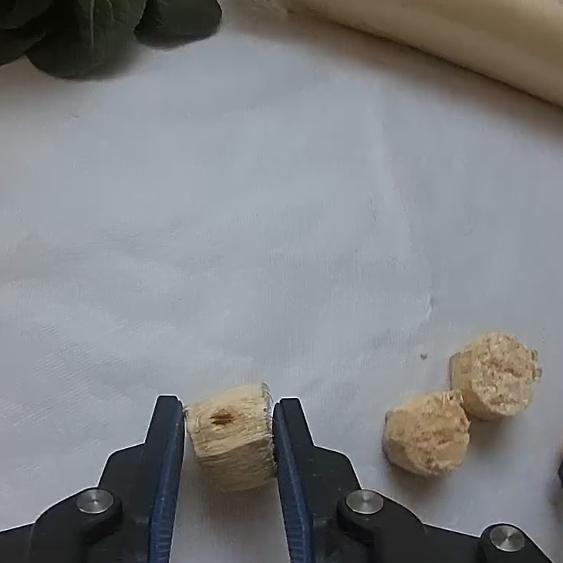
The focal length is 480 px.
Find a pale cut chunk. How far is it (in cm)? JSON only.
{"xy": [229, 425], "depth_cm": 11.1}
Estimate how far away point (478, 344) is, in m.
0.14
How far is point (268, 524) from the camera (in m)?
0.13
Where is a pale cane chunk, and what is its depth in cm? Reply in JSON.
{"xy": [426, 436], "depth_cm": 12.8}
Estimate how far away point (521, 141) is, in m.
0.22
